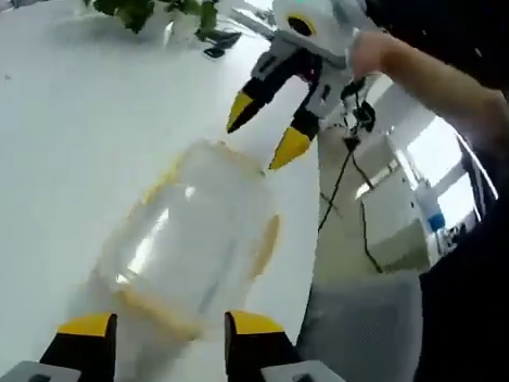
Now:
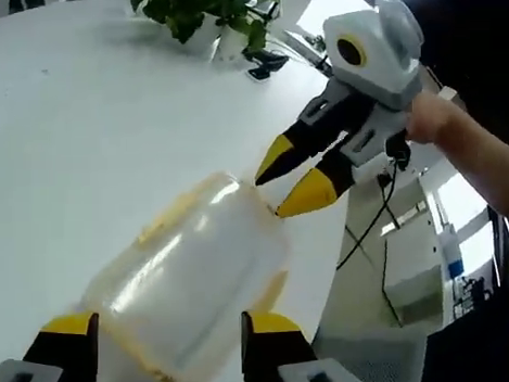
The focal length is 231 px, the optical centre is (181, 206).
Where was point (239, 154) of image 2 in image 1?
[205, 128]
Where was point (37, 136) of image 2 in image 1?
[10, 138]
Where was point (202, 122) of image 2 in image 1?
[166, 102]
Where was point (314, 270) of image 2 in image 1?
[295, 225]
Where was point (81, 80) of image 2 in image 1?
[44, 80]
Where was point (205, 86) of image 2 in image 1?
[163, 69]
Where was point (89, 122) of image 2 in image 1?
[58, 117]
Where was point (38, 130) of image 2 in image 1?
[10, 133]
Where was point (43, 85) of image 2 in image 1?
[8, 90]
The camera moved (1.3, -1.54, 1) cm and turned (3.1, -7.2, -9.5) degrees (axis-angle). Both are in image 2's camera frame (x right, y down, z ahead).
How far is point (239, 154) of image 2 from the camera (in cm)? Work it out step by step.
Same point in image 1: (205, 128)
Lens distortion: small
With the camera's turn undone = (205, 128) rotated by (-3.1, 7.2, 9.5) degrees = (246, 147)
Parallax in x = 246 - 239 = 7 px, too small to triangulate
Estimated depth ≈ 34.4 cm
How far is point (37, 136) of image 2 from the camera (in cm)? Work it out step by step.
Same point in image 1: (10, 138)
Lens distortion: too large to triangulate
Estimated depth ≈ 24.5 cm
